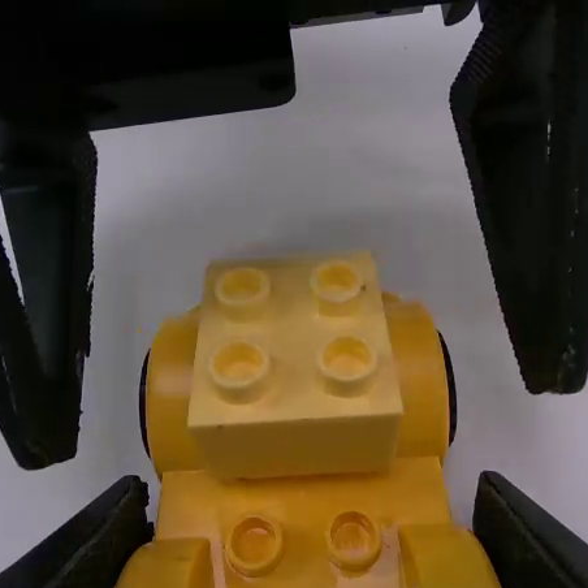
the block at x=295, y=393 horizontal offset from tool tip (cm; use signs: + is left) = +0.3
fingers-to-block at x=295, y=393 vertical offset, gripper frame (cm; count up as positive) = +2.8
